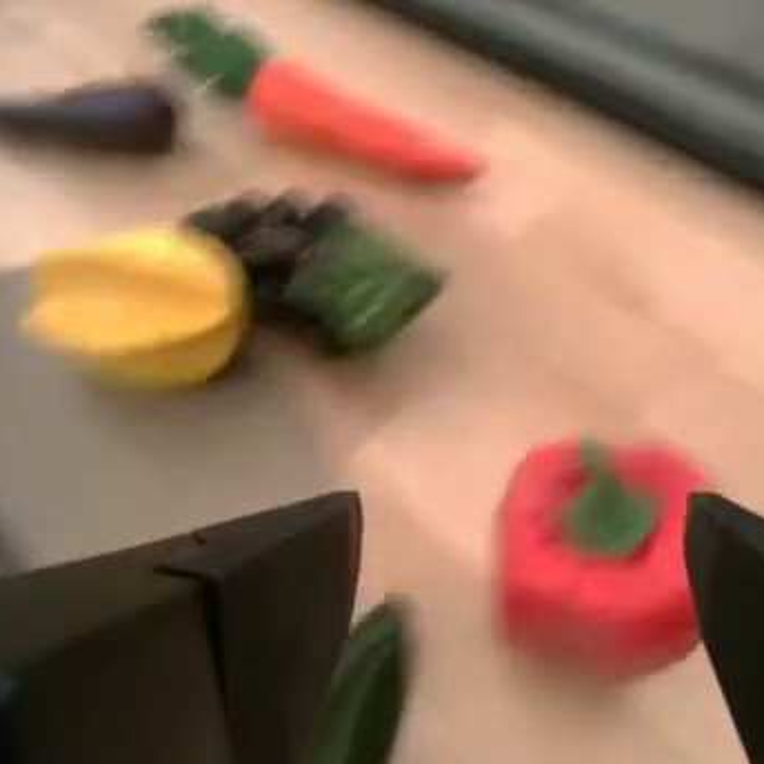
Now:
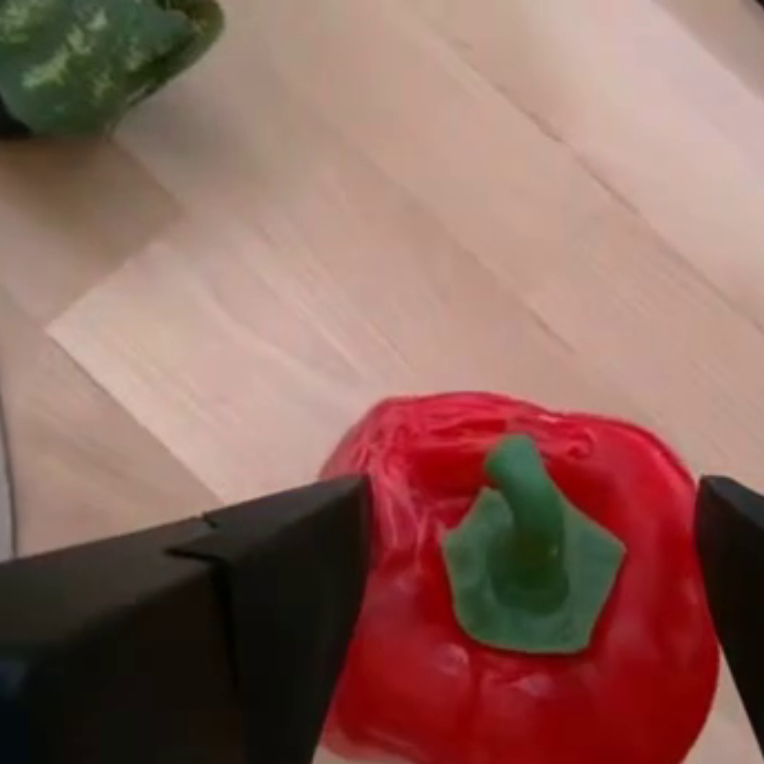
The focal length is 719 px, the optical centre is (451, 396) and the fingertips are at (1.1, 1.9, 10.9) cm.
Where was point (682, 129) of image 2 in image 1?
[737, 304]
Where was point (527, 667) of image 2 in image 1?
[604, 564]
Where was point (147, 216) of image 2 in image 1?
[404, 393]
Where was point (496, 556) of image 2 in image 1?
[590, 509]
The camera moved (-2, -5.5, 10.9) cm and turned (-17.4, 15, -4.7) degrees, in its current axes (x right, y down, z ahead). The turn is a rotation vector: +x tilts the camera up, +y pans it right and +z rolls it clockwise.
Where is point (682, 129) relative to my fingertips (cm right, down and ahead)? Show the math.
Same point in image 1: (737, 304)
Lens distortion: small
Without the rotation = (737, 304) rotated by (17.4, -15, 4.7) degrees = (564, 97)
Parallax in x = 564 - 682 = -118 px
Pixels from centre = 564 - 451 = 113 px
Depth = (focal length * move right - pixels from centre * move ahead) / parallax = (719 * (-2) - 113 * 10.9) / (-118) = (-1438 - 1231.7) / (-118) = -2669.7 / (-118) = 22.6 cm
Right of the camera = (x - centre x) * depth / focal length = (682 - 451) * 22.6 / 719 = 7.3 cm
Down from the camera = (y - centre y) * depth / focal length = (129 - 396) * 22.6 / 719 = -8.4 cm
Offset = (right, down, depth) - fingertips = (7.3, -8.4, 22.6) - (1.1, 1.9, 10.9) = (6.2, -10.3, 11.7) cm
If I closed now, would that point be between the fingertips? no
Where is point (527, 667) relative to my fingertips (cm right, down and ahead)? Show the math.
Same point in image 1: (604, 564)
Lens distortion: small
Without the rotation = (604, 564) rotated by (17.4, -15, 4.7) degrees = (406, 344)
Parallax in y = 344 - 667 = -323 px
Pixels from centre = 344 - 396 = -52 px
Depth = (focal length * move down - pixels from centre * move ahead) / parallax = (719 * (-5.5) - (-52) * 10.9) / (-323) = (-3954.5 - (-566.8)) / (-323) = -3387.7 / (-323) = 10.5 cm
Right of the camera = (x - centre x) * depth / focal length = (527 - 451) * 10.5 / 719 = 1.1 cm
Down from the camera = (y - centre y) * depth / focal length = (667 - 396) * 10.5 / 719 = 4.0 cm
Offset = (right, down, depth) - fingertips = (1.1, 4.0, 10.5) - (1.1, 1.9, 10.9) = (0.0, 2.1, -0.4) cm
If I closed now, would that point be between the fingertips? no
